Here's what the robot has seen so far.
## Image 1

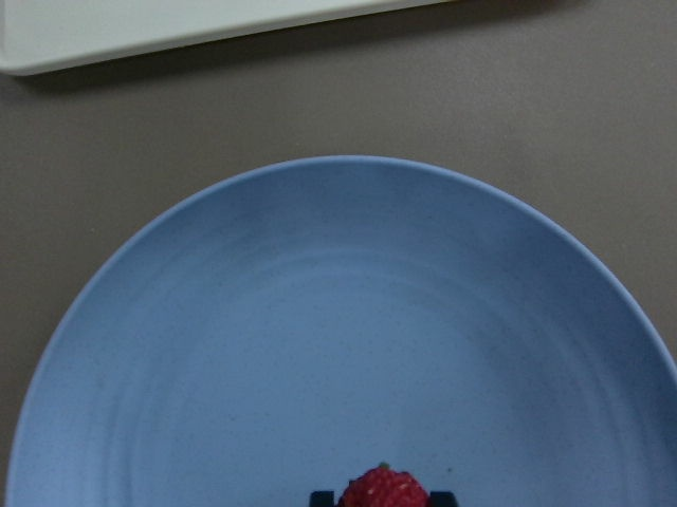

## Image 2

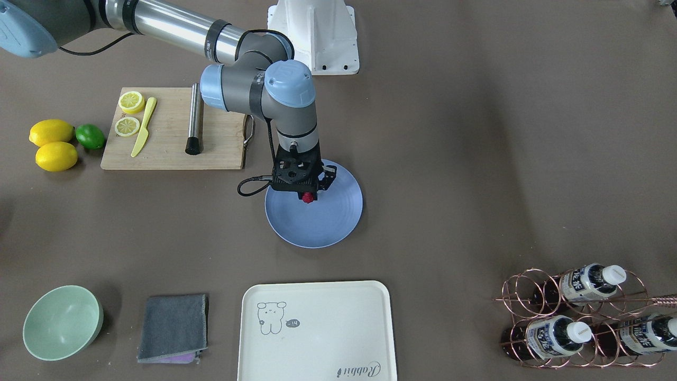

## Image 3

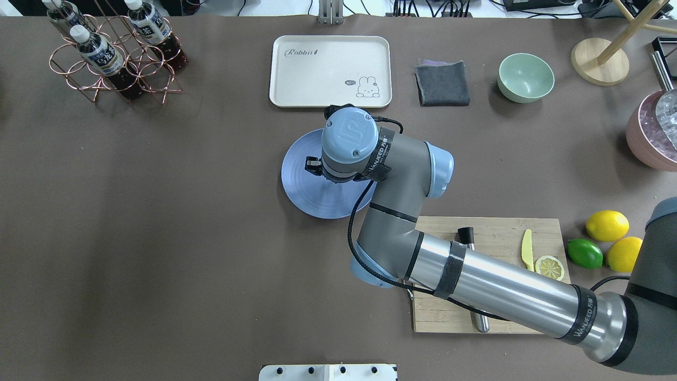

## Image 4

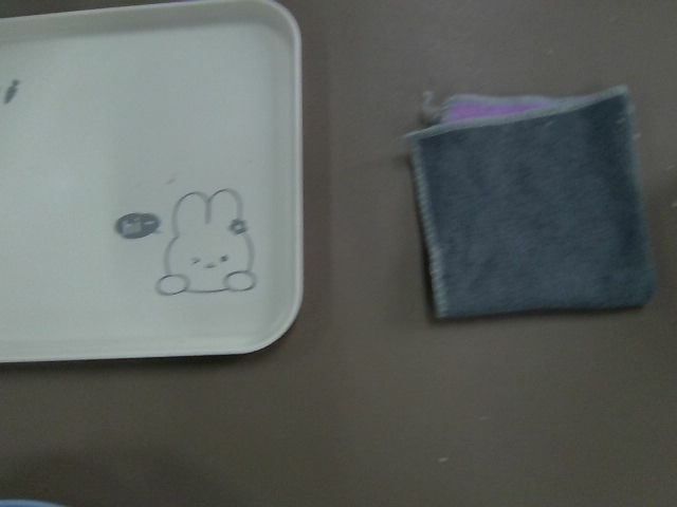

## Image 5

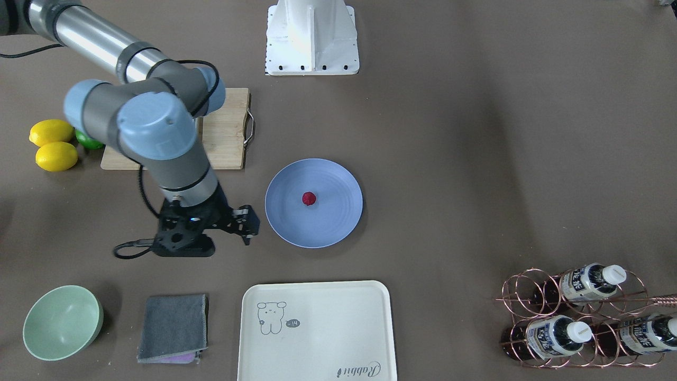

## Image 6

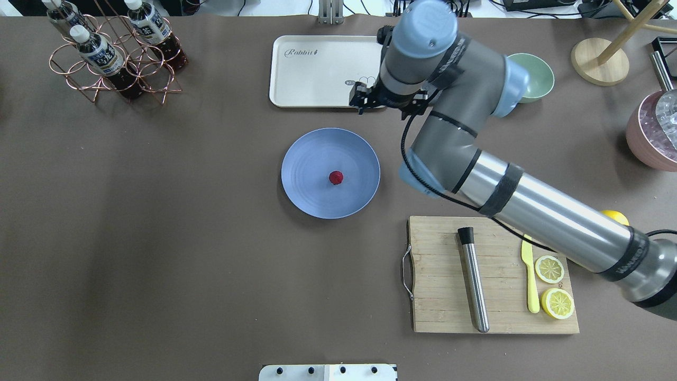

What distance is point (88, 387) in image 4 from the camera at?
29 centimeters, roughly.
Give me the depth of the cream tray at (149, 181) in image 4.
30 centimeters from the camera.
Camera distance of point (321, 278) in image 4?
I'd say 29 centimeters.
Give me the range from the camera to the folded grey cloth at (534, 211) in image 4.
Approximately 27 centimeters.
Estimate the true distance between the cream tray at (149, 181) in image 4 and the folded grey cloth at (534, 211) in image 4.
Just about 23 centimeters.
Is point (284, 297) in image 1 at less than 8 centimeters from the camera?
No
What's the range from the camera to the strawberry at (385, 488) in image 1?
It's roughly 14 centimeters from the lens.
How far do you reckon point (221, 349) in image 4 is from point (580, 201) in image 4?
Straight line: 22 centimeters.
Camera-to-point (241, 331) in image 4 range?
Approximately 28 centimeters.
